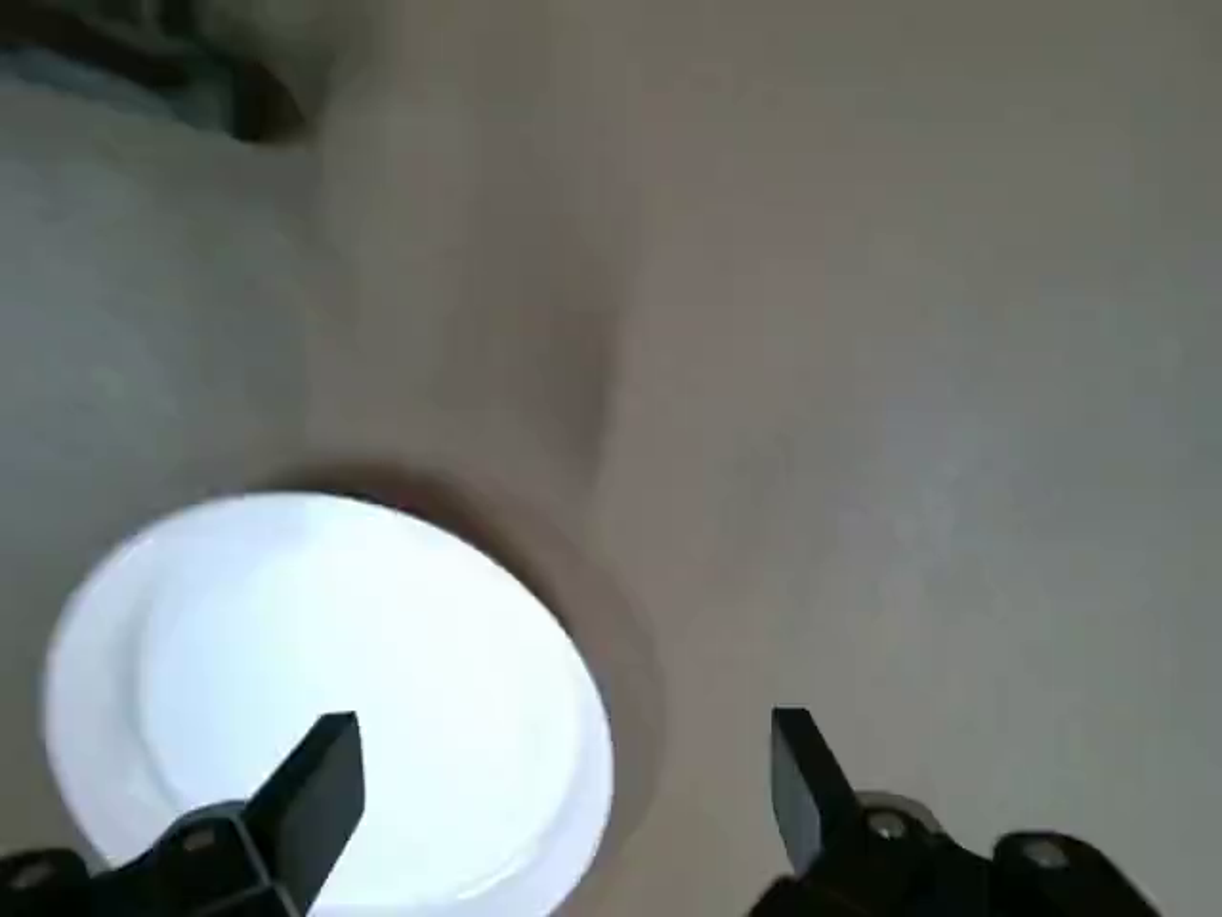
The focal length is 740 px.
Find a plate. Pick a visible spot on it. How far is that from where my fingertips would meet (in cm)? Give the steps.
Where the fingertips would meet: pixel (573, 721), depth ≈ 15.6 cm
Plate: pixel (327, 686), depth ≈ 25.2 cm
Forward = object depth − fingertip depth = 25.2 − 15.6 = 9.6 cm
Right of the fingertips ≈ -8.9 cm
Down from the fingertips ≈ 2.3 cm
Total distance = √(forward² + right² + down²) = √(9.6² + (-8.9)² + 2.3²) = 13.3 cm
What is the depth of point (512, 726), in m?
0.253
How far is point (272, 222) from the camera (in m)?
0.211
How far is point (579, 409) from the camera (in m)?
0.223
